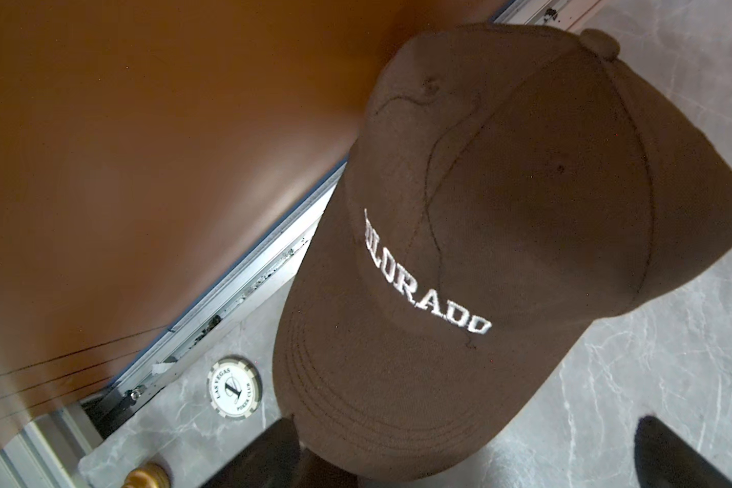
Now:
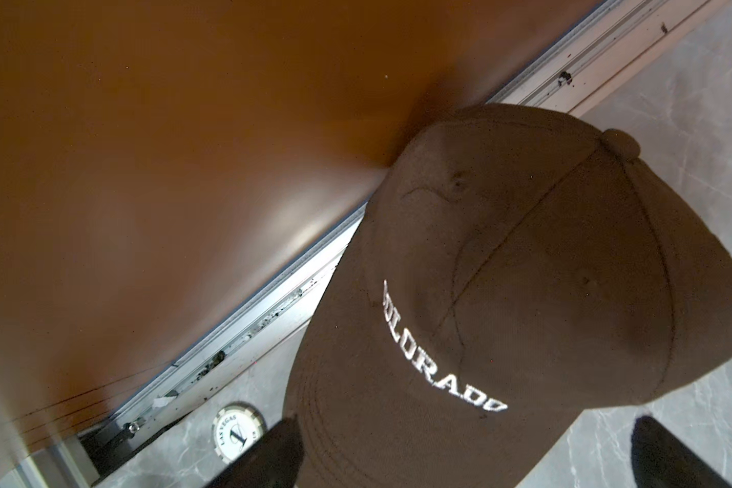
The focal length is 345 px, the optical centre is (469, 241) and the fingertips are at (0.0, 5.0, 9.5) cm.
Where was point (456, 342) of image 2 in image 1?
[432, 248]
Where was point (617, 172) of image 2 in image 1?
[593, 68]
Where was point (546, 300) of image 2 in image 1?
[522, 194]
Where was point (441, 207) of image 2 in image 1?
[413, 112]
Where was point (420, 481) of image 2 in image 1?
[411, 416]
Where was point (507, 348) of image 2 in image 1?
[484, 248]
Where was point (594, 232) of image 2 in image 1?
[572, 125]
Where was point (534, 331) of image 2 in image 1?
[511, 228]
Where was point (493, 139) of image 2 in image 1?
[465, 43]
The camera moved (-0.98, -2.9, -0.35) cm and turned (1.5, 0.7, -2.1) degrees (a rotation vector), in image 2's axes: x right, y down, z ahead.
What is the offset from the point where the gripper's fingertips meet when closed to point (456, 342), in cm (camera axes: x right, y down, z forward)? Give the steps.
In image 1: (432, 248)
Lens distortion: small
Without the rotation = (432, 248) rotated by (-1.5, -0.7, 2.1) degrees = (427, 256)
Parallax in y = 256 - 342 = -86 px
Pixels from centre = 256 - 241 = 15 px
Depth = (focal length * move down - pixels from centre * move ahead) / parallax = (345 * (-2.9) - 15 * (-0.35)) / (-86) = (-1000.5 - (-5.25)) / (-86) = -995.25 / (-86) = 11.6 cm
Right of the camera ≈ -0.4 cm
Down from the camera ≈ 3.2 cm
From the fingertips = (right, down, depth) - fingertips = (-0.4, 3.2, 11.6) - (0.0, 5.0, 9.5) = (-0.4, -1.8, 2.1) cm
Is that point where the fingertips would close? no
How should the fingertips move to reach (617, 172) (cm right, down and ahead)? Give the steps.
In image 1: (593, 68)
Lens distortion: small
Without the rotation = (593, 68) rotated by (-1.5, -0.7, 2.1) degrees = (593, 84)
Parallax in y = 84 - 172 = -88 px
Pixels from centre = 84 - 241 = -157 px
Depth = (focal length * move down - pixels from centre * move ahead) / parallax = (345 * (-2.9) - (-157) * (-0.35)) / (-88) = (-1000.5 - 54.95) / (-88) = -1055.45 / (-88) = 12.0 cm
Right of the camera ≈ 5.1 cm
Down from the camera ≈ -2.2 cm
From the fingertips = (right, down, depth) - fingertips = (5.1, -2.2, 12.0) - (0.0, 5.0, 9.5) = (5.1, -7.2, 2.5) cm
Is that point where the fingertips would close? no
